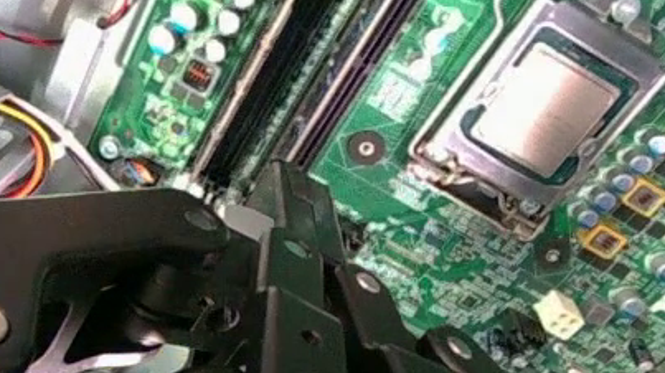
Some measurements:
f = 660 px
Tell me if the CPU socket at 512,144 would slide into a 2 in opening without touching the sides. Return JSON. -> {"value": false}
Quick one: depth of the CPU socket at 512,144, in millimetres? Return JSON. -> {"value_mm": 200}
